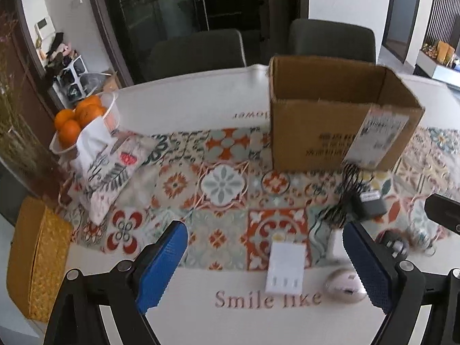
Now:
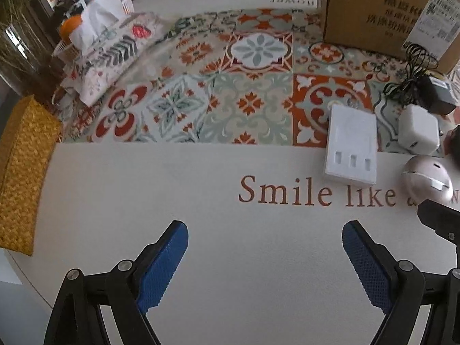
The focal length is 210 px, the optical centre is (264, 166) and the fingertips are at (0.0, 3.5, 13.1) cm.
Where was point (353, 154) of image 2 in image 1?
[285, 277]
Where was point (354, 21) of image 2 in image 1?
[296, 155]
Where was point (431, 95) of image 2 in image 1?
[361, 210]
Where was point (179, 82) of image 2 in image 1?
[165, 215]
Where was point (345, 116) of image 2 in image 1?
[281, 250]
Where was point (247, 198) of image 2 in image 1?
[220, 304]
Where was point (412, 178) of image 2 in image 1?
[329, 289]
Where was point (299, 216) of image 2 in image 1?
[253, 315]
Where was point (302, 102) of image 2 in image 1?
[254, 236]
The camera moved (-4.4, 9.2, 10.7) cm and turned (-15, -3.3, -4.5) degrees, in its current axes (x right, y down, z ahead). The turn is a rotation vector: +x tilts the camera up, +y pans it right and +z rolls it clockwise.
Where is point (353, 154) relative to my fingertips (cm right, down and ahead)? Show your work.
Same point in image 1: (285, 277)
Lens distortion: too large to triangulate
Estimated depth ≈ 17.2 cm
Right of the camera ≈ 7.8 cm
Down from the camera ≈ -1.0 cm
Offset = (right, down, depth) - fingertips = (7.8, -1.0, 17.2) - (0.0, 3.5, 13.1) = (7.8, -4.5, 4.1) cm
Between the fingers? no
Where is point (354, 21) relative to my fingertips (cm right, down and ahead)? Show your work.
Same point in image 1: (296, 155)
Lens distortion: too large to triangulate
Estimated depth ≈ 20.8 cm
Right of the camera ≈ 11.7 cm
Down from the camera ≈ -18.9 cm
Offset = (right, down, depth) - fingertips = (11.7, -18.9, 20.8) - (0.0, 3.5, 13.1) = (11.7, -22.4, 7.7) cm
Between the fingers? no
